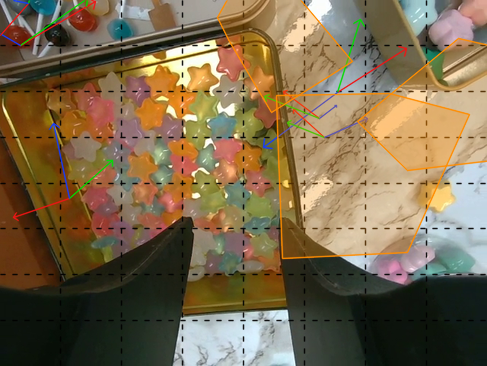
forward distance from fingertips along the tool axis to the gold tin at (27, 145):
6.6 cm
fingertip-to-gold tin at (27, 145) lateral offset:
14.0 cm to the left
